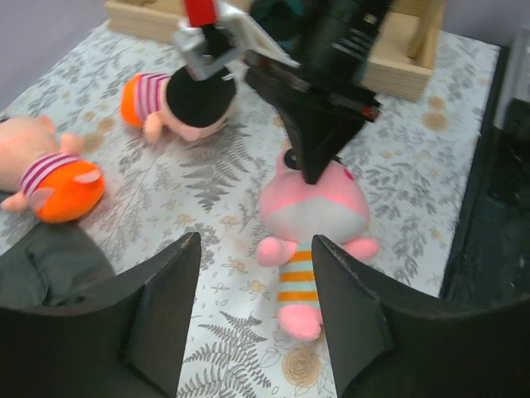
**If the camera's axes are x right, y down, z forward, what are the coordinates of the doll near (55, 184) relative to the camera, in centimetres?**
(-23.5, -2.0, 37.4)

